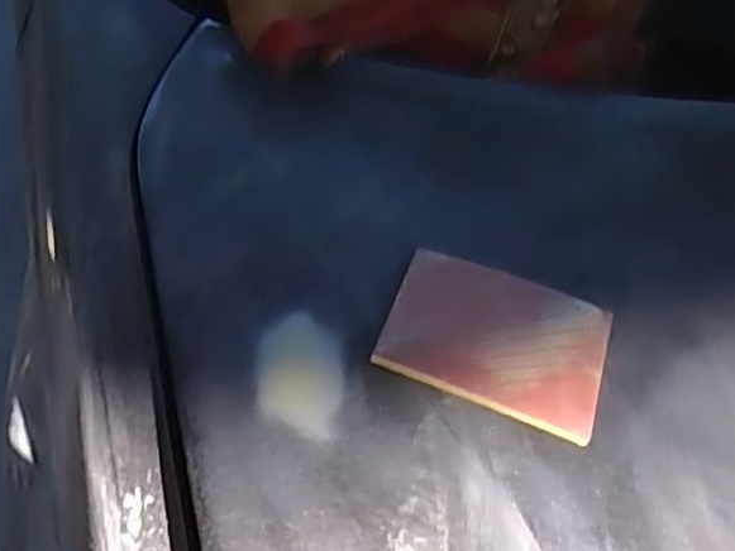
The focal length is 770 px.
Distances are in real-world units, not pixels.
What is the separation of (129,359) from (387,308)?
0.141 meters

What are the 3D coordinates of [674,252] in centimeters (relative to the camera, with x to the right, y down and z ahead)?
(16.4, -1.2, 41.5)

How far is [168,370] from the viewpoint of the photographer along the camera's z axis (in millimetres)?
362

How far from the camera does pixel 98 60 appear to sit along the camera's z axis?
611 mm

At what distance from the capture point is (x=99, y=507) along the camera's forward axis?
1.247 feet

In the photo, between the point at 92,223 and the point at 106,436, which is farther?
the point at 92,223

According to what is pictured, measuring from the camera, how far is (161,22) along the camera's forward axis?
1.741 feet

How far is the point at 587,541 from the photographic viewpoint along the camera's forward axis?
1.029 ft

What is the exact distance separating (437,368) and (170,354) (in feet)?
0.415

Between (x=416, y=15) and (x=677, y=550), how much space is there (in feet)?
1.190

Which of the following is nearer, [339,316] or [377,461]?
[377,461]

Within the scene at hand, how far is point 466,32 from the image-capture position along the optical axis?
527 mm

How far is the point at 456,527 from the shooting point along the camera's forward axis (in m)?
0.311

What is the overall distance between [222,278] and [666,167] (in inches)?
10.28

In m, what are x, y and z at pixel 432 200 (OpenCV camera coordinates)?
(0.035, -0.040, 0.414)

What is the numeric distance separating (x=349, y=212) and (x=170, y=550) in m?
0.187

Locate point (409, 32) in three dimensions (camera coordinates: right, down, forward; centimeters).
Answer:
(2.8, -16.4, 51.8)

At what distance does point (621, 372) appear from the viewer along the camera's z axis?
366 mm

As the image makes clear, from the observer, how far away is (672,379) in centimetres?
36.9

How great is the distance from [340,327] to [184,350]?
0.249ft

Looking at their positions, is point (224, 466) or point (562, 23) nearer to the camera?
point (224, 466)

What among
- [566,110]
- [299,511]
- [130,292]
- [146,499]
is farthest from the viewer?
[566,110]

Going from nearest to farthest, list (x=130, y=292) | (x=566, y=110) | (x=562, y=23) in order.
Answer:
(x=130, y=292) < (x=566, y=110) < (x=562, y=23)
